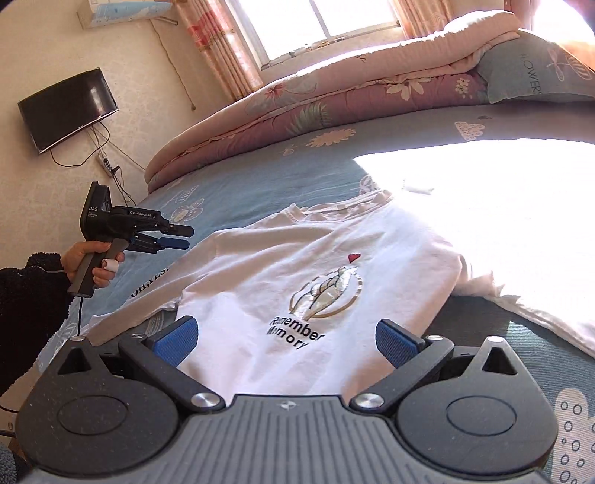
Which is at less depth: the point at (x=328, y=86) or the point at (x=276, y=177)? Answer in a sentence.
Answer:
The point at (x=276, y=177) is closer.
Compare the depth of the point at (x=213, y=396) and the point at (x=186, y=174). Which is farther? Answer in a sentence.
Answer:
The point at (x=186, y=174) is further.
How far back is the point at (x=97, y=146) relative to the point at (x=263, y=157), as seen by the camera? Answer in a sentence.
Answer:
The gap is 61.1cm.
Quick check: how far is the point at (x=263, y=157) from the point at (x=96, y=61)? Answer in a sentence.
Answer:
I'd say 188.1cm.
